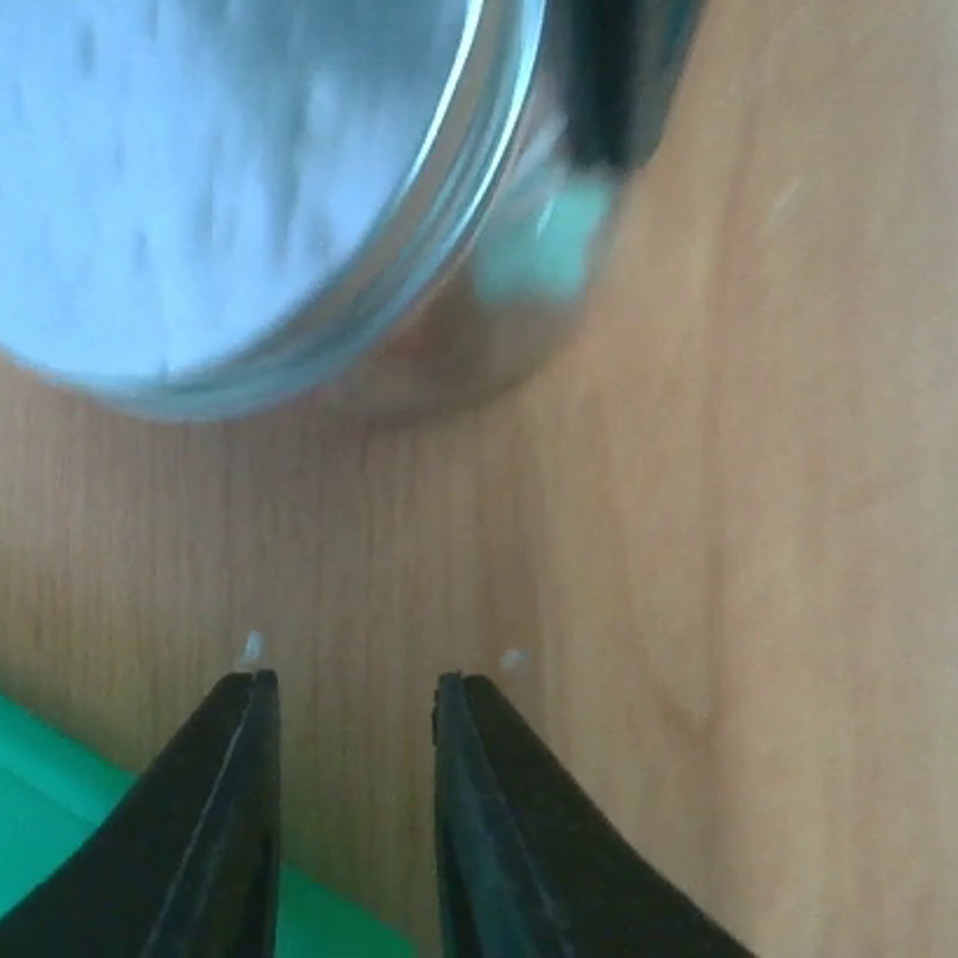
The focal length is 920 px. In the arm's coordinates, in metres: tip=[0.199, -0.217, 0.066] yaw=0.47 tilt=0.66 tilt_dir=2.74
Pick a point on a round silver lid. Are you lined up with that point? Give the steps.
Round silver lid: at (192, 45)
Where the gripper would land if lowered straight down: (521, 631)
Error right in the image ≈ -0.017 m
Error up in the image ≈ 0.073 m
Image right, in the arm's axes = (cos(yaw), sin(yaw)) = (cos(0.47), sin(0.47)) = (0.892, 0.453)
Image up, in the arm's axes = (-sin(yaw), cos(yaw)) = (-0.453, 0.892)
Move = error right × image right + error up × image up = -0.017 × (0.892, 0.453) + 0.073 × (-0.453, 0.892) = (-0.048, 0.057) m
New position = tip + move = (0.199, -0.217) + (-0.048, 0.057) = (0.151, -0.160) m
Length of the move = √((-0.048)² + 0.057²) = 0.075 m
Lined up (within 0.02 m)? 0.075 ≥ 0.02, so no
